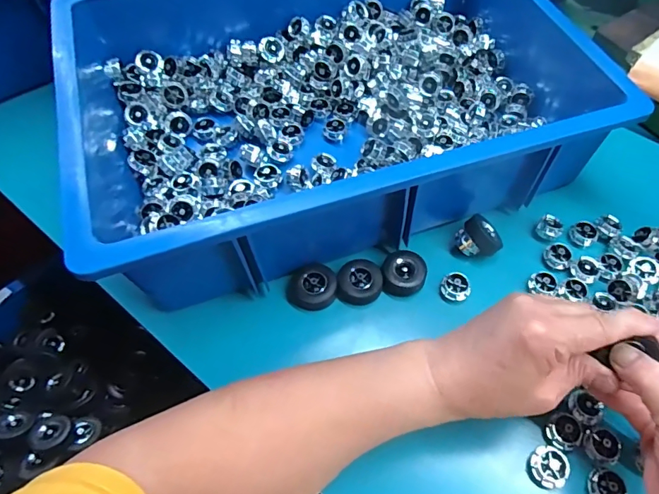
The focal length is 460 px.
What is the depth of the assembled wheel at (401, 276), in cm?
39.8
